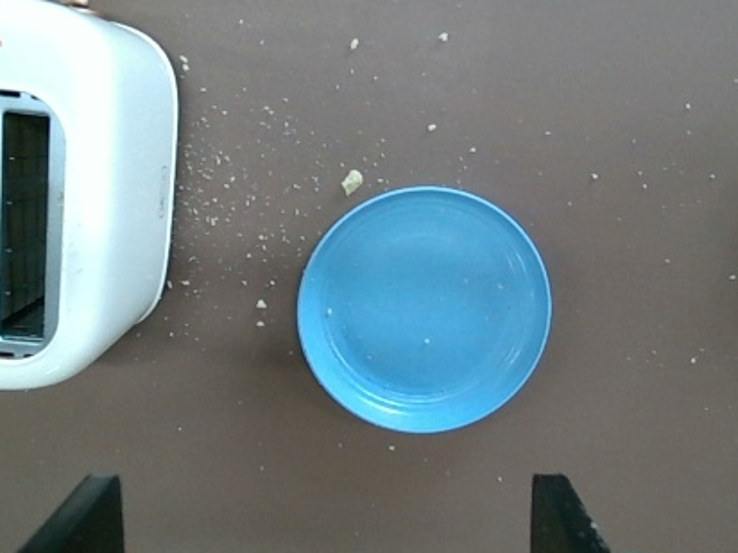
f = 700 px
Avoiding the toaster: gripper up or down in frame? down
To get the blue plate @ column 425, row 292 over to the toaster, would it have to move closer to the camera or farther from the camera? closer
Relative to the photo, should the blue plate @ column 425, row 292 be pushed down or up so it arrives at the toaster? up
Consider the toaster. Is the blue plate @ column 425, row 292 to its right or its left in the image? right
